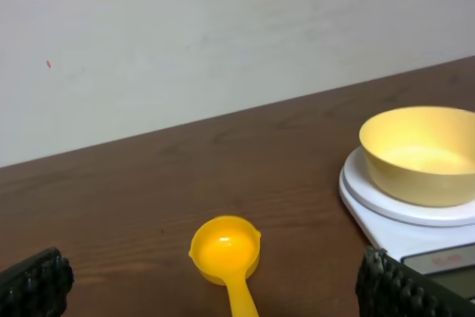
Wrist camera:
- the white scale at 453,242 left or right of hand: right
- the pale yellow bowl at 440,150 left or right of hand: right
- the yellow scoop at 226,242 left or right of hand: right
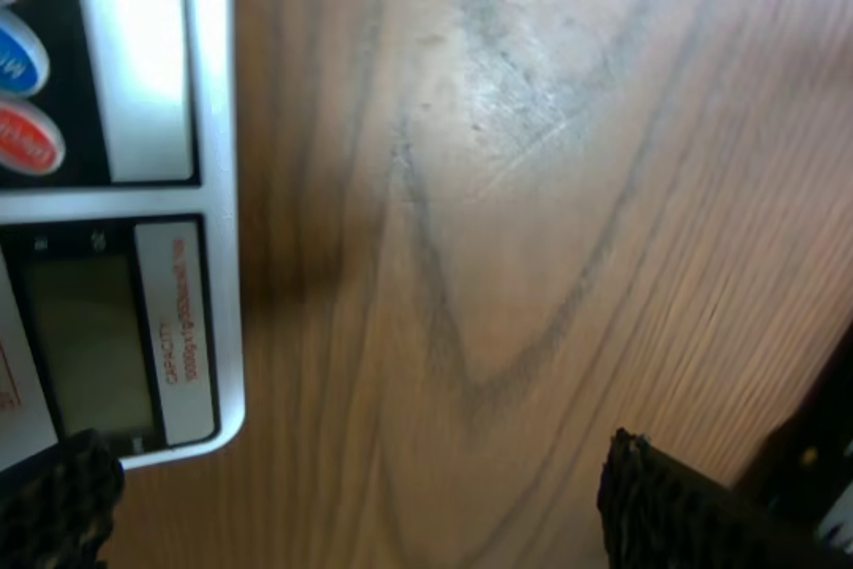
- the scale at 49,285 left or right of hand: left
